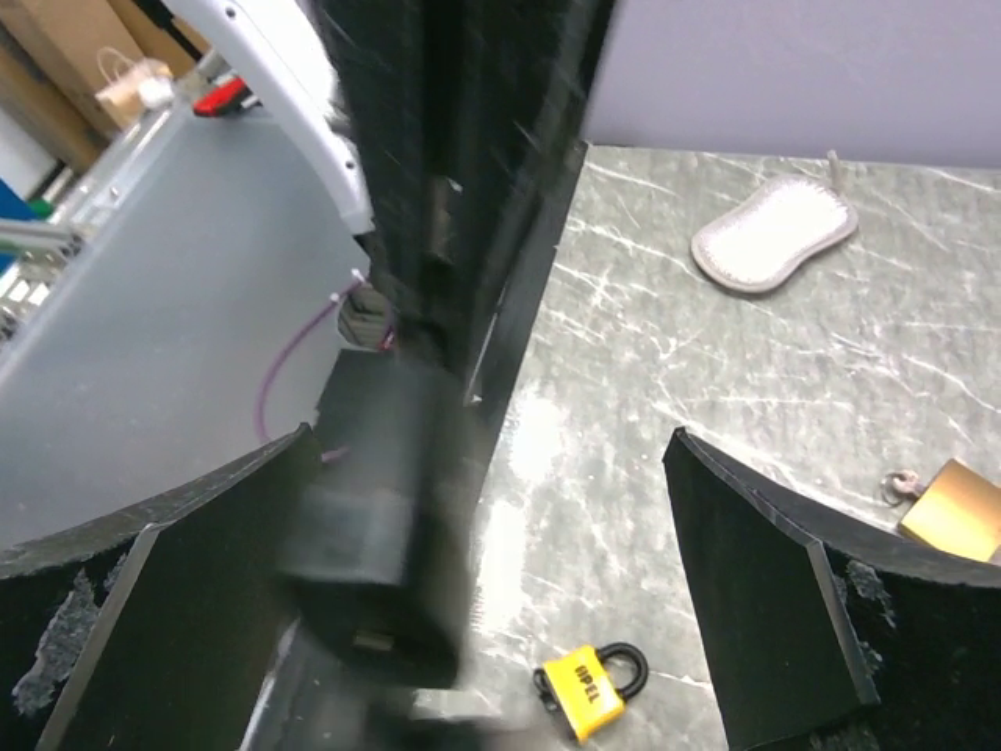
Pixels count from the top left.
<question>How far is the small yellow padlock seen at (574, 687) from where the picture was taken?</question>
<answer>14.8 inches.</answer>
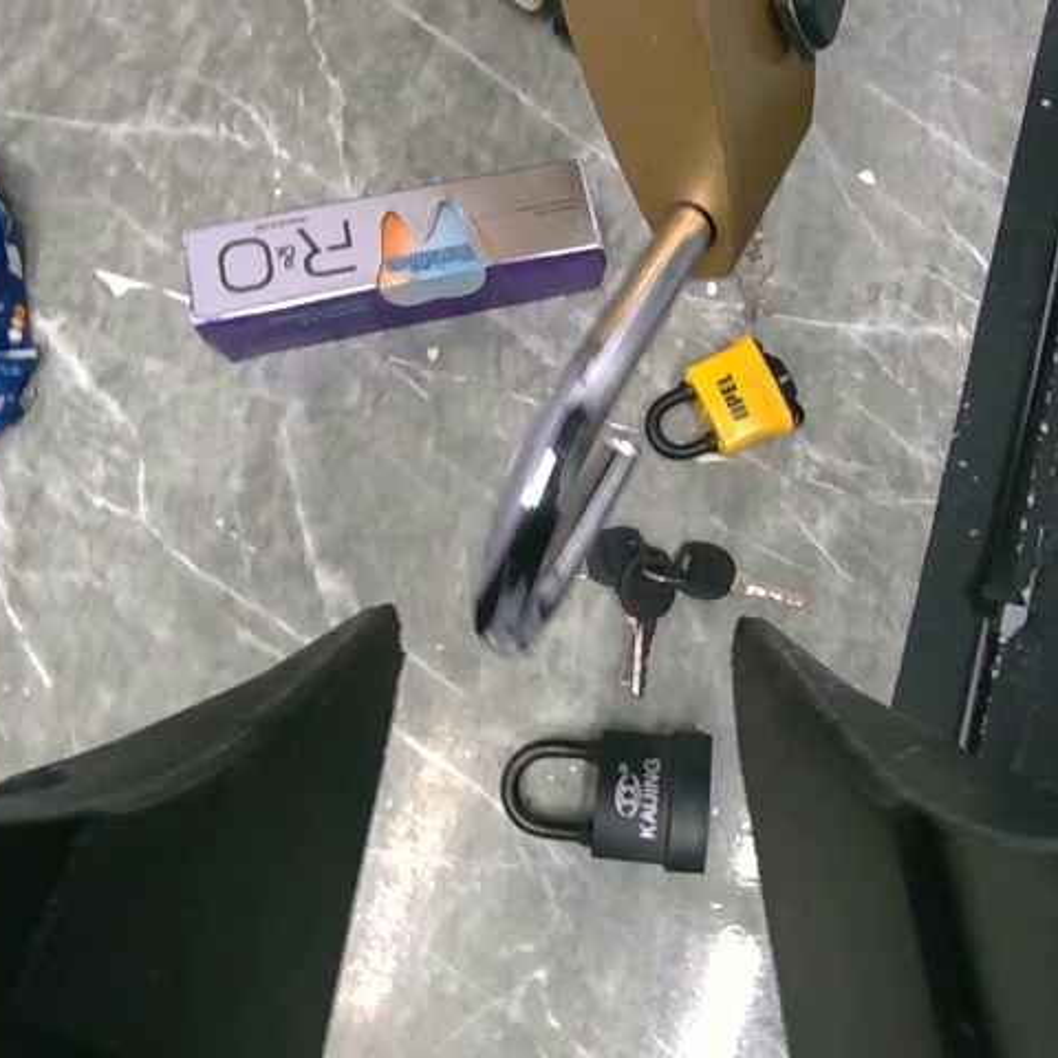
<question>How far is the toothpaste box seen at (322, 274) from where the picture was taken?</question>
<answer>15.2 inches.</answer>
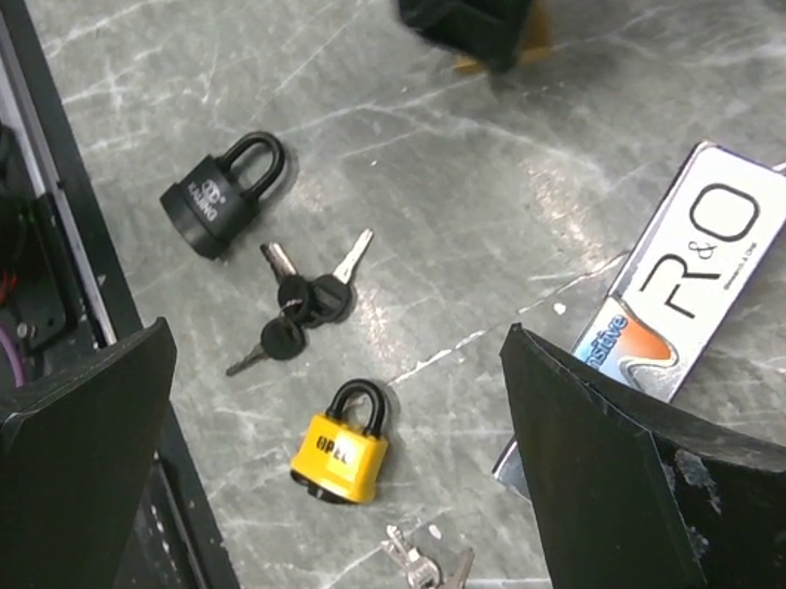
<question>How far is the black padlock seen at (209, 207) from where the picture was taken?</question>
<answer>14.9 inches.</answer>
